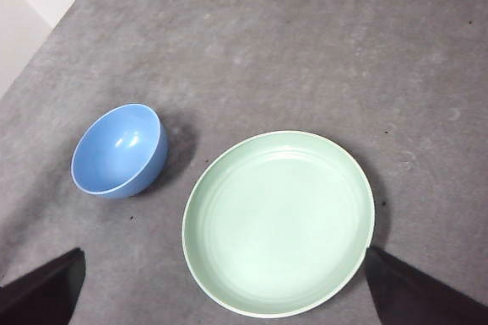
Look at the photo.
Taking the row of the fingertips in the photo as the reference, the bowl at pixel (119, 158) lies above it.
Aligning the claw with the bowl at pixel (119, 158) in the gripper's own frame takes 14.8cm left and 11.0cm down.
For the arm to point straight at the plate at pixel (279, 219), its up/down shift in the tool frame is 12.3cm down.
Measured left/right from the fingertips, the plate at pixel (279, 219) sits 5.7cm right.
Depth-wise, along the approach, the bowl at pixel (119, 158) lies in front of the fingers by 40.1cm.
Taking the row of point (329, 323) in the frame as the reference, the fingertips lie above it.
